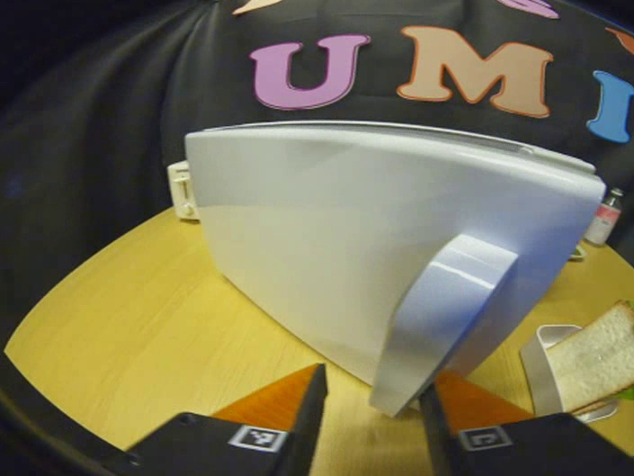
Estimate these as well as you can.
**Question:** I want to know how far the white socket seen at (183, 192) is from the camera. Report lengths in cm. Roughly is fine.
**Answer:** 57 centimetres

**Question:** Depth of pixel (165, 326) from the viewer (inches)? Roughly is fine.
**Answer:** 12 inches

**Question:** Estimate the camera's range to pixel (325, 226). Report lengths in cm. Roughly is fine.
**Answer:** 15 centimetres

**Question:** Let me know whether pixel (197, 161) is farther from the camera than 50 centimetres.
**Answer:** no

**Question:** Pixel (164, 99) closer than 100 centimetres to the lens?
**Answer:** yes

